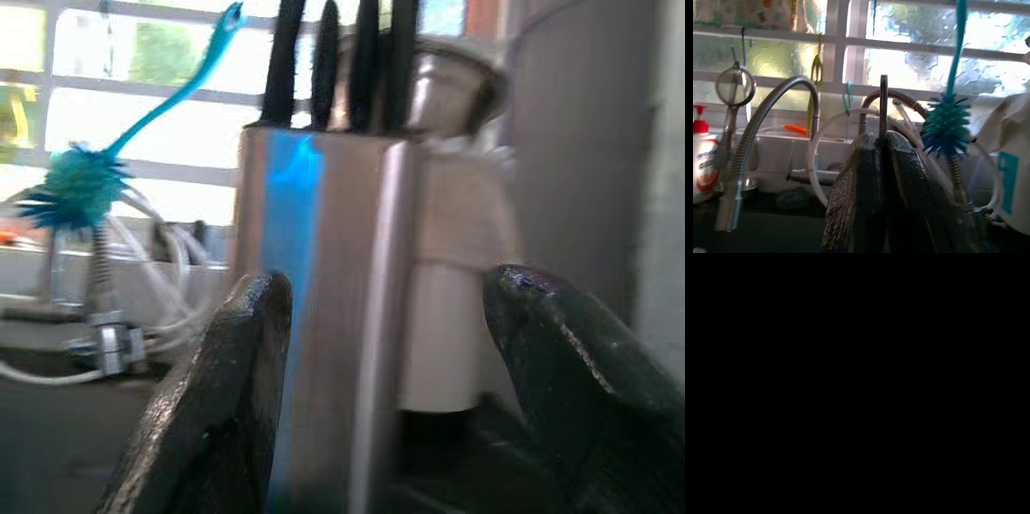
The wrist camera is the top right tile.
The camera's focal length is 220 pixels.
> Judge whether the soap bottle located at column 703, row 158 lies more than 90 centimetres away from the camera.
no
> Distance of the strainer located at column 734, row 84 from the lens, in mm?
around 432 millimetres
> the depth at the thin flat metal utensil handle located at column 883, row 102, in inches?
around 3.9 inches
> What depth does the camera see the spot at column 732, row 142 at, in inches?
around 17.0 inches
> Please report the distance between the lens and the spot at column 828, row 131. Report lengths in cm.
around 45.3 centimetres
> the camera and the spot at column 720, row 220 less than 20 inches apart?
yes
